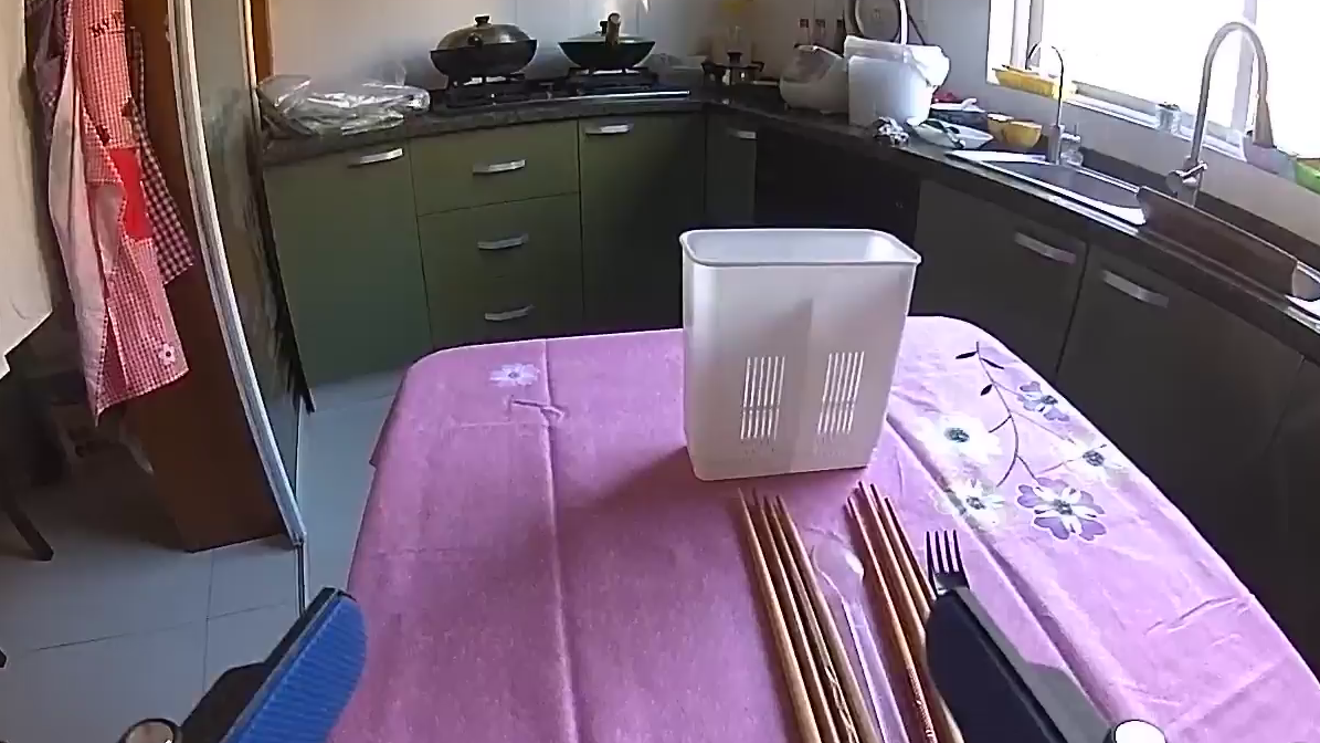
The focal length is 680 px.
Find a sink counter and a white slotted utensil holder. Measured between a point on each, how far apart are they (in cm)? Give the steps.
Sink counter: pixel (1093, 182), depth ~ 119.0 cm
White slotted utensil holder: pixel (800, 353), depth ~ 41.0 cm
Gap across the image ~ 99.8 cm
Depth gap = 119.0 - 41.0 = 78.0 cm
Straight-line distance = sqrt(gap across the image**2 + depth gap**2) = sqrt(99.8**2 + 78.0**2) = 126.7 cm
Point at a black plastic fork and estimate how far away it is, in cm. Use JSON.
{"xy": [943, 563], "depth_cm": 38.1}
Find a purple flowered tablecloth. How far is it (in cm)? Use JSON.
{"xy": [541, 677], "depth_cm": 32.4}
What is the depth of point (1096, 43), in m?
1.29
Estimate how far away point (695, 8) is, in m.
2.24
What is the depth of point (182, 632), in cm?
114.0
